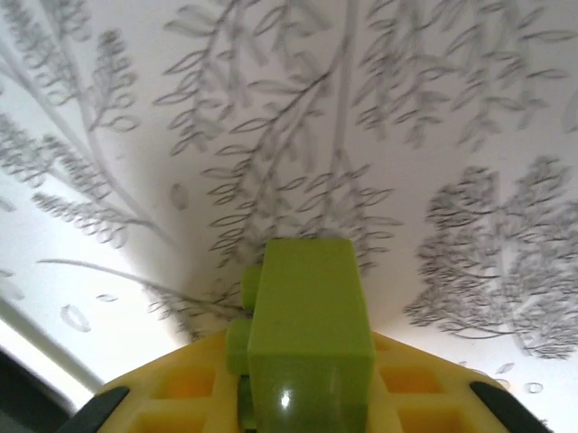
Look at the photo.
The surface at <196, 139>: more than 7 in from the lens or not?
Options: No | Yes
No
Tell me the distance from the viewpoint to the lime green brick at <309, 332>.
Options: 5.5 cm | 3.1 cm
5.5 cm
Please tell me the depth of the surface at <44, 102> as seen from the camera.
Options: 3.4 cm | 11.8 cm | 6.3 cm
6.3 cm
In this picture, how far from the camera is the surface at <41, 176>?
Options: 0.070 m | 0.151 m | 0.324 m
0.070 m
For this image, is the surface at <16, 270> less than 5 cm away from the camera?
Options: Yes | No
No
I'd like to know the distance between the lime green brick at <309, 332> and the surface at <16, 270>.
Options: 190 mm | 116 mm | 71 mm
71 mm
